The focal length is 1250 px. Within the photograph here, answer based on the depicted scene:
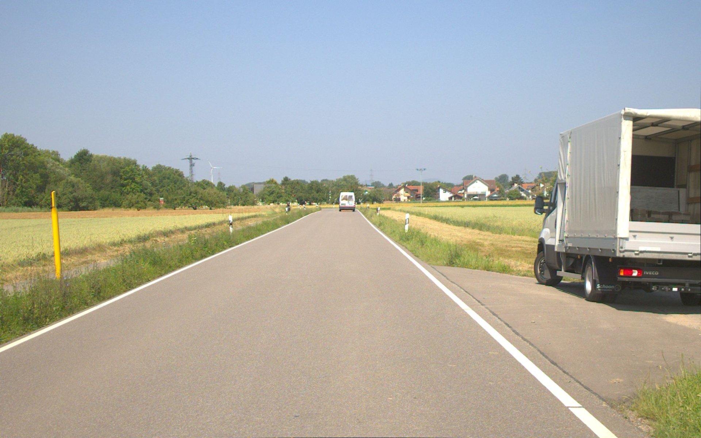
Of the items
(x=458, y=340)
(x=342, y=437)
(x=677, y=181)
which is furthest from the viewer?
(x=677, y=181)

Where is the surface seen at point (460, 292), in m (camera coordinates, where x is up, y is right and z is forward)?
(-1.24, 1.79, 19.91)

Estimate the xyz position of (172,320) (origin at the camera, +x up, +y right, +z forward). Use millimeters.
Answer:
(-1338, -2229, 15876)

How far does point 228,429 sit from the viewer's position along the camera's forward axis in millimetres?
8182

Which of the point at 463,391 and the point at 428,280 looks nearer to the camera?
the point at 463,391

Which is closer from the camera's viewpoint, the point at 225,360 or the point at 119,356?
the point at 225,360

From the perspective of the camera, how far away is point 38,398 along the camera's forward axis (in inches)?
388

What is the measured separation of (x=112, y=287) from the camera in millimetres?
20918

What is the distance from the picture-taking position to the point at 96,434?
27.1 ft

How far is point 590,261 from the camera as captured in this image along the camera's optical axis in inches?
853

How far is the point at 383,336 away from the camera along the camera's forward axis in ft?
44.7

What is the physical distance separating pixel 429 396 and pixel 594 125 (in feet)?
37.8

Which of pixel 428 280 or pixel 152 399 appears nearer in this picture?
pixel 152 399

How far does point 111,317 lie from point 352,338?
187 inches

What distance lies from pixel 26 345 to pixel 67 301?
3934mm

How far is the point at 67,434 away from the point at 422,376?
11.3 ft

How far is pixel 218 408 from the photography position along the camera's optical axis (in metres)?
8.95

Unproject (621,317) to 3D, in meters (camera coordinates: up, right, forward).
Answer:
(-1.40, 3.74, 17.13)

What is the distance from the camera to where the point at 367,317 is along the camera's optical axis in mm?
15756

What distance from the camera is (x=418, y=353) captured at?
40.1ft

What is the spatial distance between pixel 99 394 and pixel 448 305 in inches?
325

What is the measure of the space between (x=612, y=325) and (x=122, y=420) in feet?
27.5

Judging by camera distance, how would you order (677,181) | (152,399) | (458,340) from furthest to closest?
(677,181) > (458,340) > (152,399)
